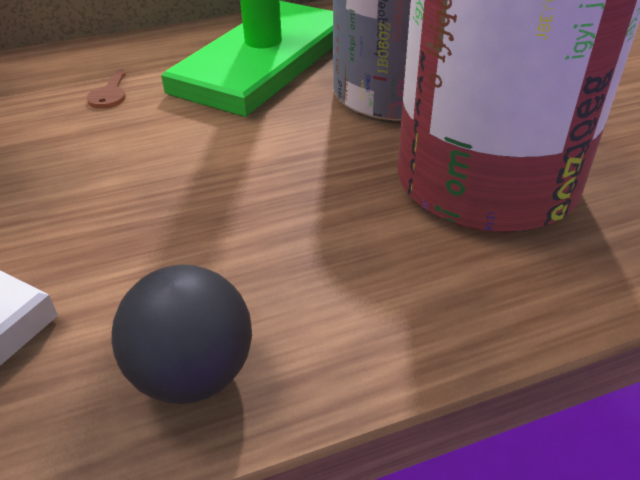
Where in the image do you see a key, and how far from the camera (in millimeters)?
[108, 93], 351 millimeters

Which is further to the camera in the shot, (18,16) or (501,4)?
(18,16)

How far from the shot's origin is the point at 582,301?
22.9cm

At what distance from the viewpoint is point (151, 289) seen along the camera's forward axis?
0.588ft

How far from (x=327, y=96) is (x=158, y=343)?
0.21 metres

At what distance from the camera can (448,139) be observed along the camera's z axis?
23.4cm

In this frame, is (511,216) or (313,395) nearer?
(313,395)

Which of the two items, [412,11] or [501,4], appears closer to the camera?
[501,4]

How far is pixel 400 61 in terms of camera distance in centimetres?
29.9

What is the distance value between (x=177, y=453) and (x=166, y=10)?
1.091 feet

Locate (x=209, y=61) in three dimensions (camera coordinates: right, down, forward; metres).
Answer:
(-0.063, -0.102, 0.352)

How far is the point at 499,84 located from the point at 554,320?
0.09 m

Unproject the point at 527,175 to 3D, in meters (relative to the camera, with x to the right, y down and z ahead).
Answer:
(0.078, -0.024, 0.233)

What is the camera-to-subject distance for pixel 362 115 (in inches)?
13.01

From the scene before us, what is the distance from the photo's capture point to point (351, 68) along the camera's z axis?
315 mm

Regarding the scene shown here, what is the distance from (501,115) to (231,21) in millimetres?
273

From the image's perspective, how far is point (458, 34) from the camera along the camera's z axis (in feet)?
0.68

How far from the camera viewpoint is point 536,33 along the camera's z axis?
19.7 centimetres
